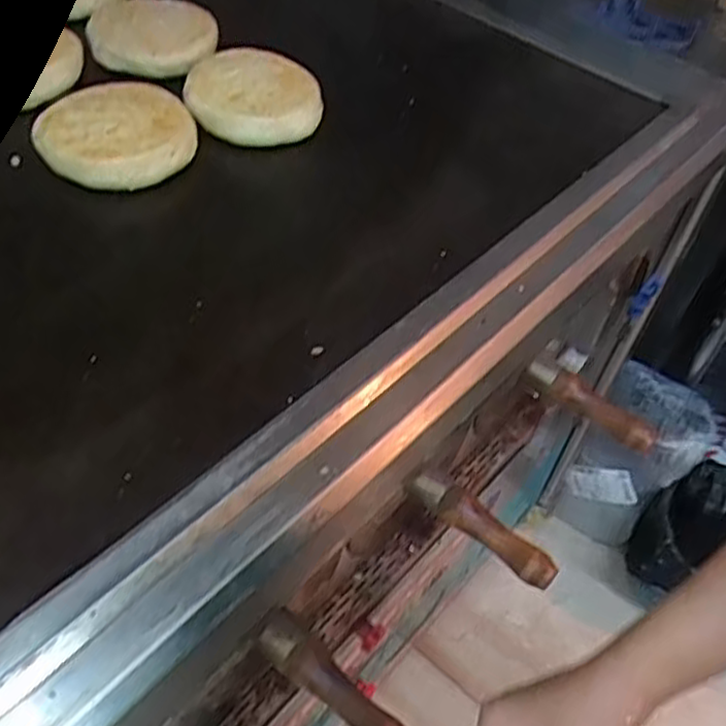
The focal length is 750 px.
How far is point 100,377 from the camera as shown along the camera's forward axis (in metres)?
0.483

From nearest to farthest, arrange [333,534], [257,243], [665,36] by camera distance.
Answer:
[257,243] < [333,534] < [665,36]

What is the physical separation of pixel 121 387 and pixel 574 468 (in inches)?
40.52

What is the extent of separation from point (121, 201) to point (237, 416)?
0.243m

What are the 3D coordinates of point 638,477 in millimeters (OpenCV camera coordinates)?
(468, 195, 1264)

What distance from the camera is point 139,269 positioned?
549mm

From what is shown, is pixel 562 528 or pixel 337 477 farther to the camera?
pixel 562 528

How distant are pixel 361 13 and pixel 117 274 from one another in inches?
19.39

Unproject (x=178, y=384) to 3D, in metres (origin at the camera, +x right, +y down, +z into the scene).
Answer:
(-0.118, 0.014, 0.480)

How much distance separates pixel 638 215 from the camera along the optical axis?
0.657 metres

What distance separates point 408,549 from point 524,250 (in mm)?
356

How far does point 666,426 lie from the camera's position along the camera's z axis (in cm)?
123.5

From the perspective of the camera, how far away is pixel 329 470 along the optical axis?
1.479 ft

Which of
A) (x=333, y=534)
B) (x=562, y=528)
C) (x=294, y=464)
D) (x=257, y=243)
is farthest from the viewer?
(x=562, y=528)

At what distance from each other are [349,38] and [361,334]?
46.9cm

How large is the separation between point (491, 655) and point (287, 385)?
1.002 meters

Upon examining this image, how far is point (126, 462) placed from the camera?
0.442 metres

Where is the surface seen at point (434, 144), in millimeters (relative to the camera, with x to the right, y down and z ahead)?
(65, -198, 678)

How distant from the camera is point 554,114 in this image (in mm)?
755

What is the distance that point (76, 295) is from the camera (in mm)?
525

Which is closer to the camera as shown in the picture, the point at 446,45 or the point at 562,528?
the point at 446,45

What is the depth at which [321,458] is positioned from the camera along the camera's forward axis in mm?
453

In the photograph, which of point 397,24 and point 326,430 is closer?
point 326,430
